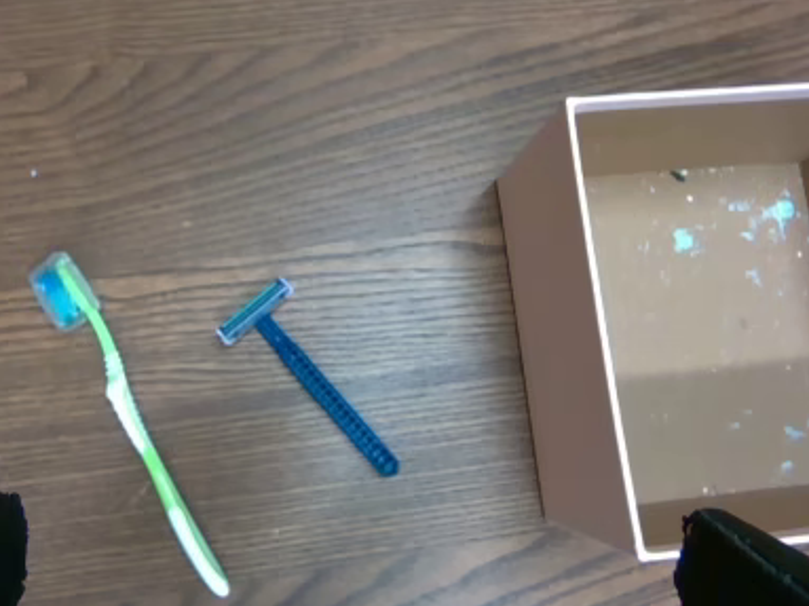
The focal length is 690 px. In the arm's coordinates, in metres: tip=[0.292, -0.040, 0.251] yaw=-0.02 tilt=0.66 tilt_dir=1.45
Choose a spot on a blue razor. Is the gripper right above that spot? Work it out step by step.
Blue razor: at (254, 317)
Where the gripper would land: (304, 456)
Gap right in the picture ≈ -0.026 m
Gap up in the picture ≈ 0.068 m
Picture right, in the arm's axes = (cos(yaw), sin(yaw)) = (cos(-0.02), sin(-0.02)) = (1.000, -0.020)
Picture up, in the arm's axes = (-sin(yaw), cos(yaw)) = (0.020, 1.000)
Move = gap right × picture right + gap up × picture up = -0.026 × (1.000, -0.020) + 0.068 × (0.020, 1.000) = (-0.025, 0.069) m
Target = tip + move = (0.292, -0.040) + (-0.025, 0.069) = (0.267, 0.029) m
Length of the move = √((-0.025)² + 0.069²) = 0.073 m
Lined up (within 0.02 m)? 0.073 ≥ 0.02, so no
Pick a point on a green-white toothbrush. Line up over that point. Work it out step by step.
Green-white toothbrush: at (58, 279)
Where the gripper would land: (304, 456)
Gap right in the picture ≈ -0.127 m
Gap up in the picture ≈ 0.086 m
Picture right, in the arm's axes = (cos(yaw), sin(yaw)) = (cos(-0.02), sin(-0.02)) = (1.000, -0.020)
Picture up, in the arm's axes = (-sin(yaw), cos(yaw)) = (0.020, 1.000)
Move = gap right × picture right + gap up × picture up = -0.127 × (1.000, -0.020) + 0.086 × (0.020, 1.000) = (-0.125, 0.089) m
Target = tip + move = (0.292, -0.040) + (-0.125, 0.089) = (0.167, 0.049) m
Length of the move = √((-0.125)² + 0.089²) = 0.153 m
Lined up to begin with (within 0.02 m)? 0.153 ≥ 0.02, so no
